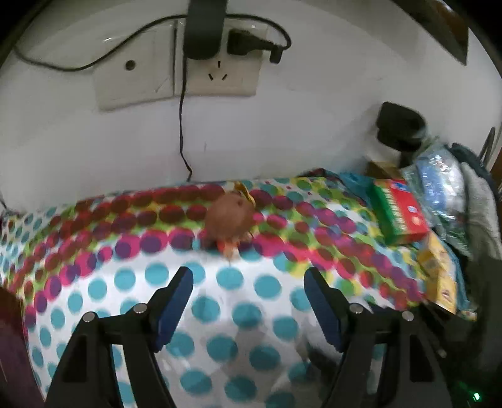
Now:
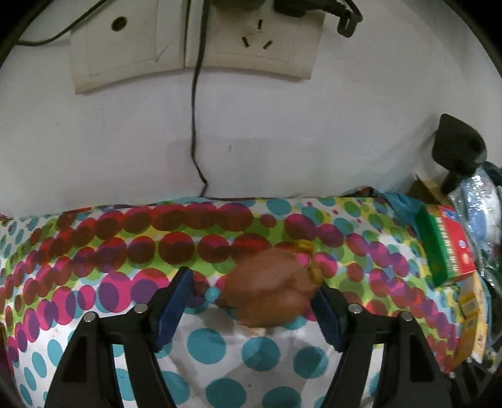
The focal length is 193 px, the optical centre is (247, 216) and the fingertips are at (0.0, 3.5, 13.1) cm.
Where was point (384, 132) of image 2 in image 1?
[326, 124]
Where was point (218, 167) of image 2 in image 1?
[199, 160]
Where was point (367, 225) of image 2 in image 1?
[316, 196]
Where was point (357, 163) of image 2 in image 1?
[305, 149]
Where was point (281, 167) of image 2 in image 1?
[243, 156]
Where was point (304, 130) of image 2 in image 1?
[257, 129]
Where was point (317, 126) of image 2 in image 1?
[266, 125]
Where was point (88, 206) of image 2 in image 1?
[101, 194]
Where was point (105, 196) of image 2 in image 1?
[118, 183]
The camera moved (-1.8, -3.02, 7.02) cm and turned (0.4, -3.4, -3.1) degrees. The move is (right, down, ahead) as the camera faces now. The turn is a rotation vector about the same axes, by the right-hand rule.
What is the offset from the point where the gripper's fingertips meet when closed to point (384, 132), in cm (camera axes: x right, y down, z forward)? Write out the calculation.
Match in image 1: (326, 124)
Lens distortion: too large to triangulate
Estimated depth ≈ 15.1 cm
Right of the camera ≈ 14.5 cm
Down from the camera ≈ -8.9 cm
Offset = (right, down, depth) − fingertips = (14.5, -8.9, 15.1) − (0.0, 3.5, 13.1) = (14.5, -12.4, 2.0) cm
If I closed now, would that point be between the fingertips? no
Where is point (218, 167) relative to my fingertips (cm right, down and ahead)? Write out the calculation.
Match in image 1: (199, 160)
Lens distortion: small
With the camera's turn undone = (199, 160) rotated by (-0.4, 3.4, 3.1) degrees = (214, 160)
Parallax in y = 160 − 167 = -7 px, too small to triangulate
Estimated depth ≈ 16.0 cm
Right of the camera ≈ -2.5 cm
Down from the camera ≈ -4.2 cm
Offset = (right, down, depth) − fingertips = (-2.5, -4.2, 16.0) − (0.0, 3.5, 13.1) = (-2.5, -7.7, 2.9) cm
If I closed now, would that point be between the fingertips? no
